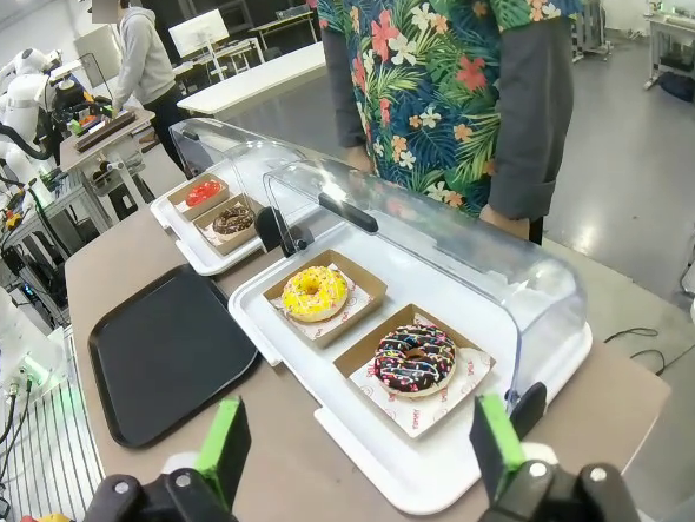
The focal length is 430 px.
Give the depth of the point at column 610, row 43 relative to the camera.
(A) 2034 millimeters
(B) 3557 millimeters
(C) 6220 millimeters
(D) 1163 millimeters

B

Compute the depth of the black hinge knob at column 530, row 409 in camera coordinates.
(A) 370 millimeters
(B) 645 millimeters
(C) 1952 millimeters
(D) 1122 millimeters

A

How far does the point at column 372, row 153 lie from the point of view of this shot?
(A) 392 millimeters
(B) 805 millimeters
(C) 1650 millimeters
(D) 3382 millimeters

B

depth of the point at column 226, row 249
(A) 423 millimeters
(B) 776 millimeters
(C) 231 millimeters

B

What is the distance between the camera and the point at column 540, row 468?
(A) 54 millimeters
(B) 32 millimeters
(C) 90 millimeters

C

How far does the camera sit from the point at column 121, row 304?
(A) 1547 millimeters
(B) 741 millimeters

B

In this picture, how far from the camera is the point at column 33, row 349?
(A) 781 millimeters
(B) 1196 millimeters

A

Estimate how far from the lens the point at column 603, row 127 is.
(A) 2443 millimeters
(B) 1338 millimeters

A

